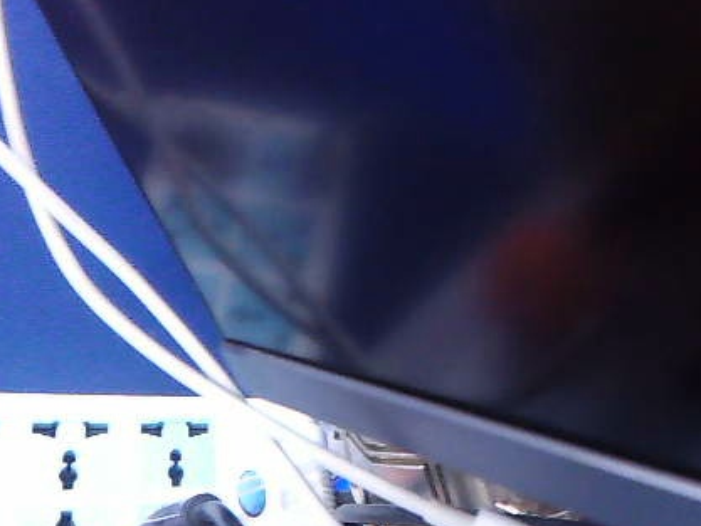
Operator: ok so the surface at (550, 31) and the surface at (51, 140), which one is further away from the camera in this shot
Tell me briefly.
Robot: The surface at (51, 140).
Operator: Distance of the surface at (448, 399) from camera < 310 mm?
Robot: yes
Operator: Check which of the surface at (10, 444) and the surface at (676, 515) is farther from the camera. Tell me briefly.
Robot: I think the surface at (10, 444).
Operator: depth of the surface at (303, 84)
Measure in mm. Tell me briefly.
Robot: Looks like 109 mm.
